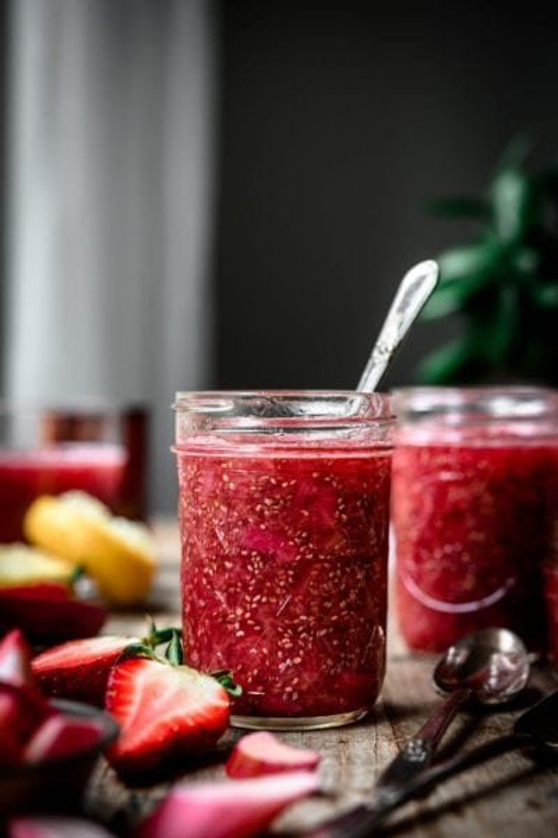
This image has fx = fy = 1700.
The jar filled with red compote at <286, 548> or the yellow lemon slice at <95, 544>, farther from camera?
the yellow lemon slice
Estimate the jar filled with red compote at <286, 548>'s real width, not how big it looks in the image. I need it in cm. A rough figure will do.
6 cm
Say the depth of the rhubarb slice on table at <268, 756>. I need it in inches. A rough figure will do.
18 in
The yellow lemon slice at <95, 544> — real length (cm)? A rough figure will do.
6 cm
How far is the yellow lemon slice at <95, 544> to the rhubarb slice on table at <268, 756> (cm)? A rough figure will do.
28 cm
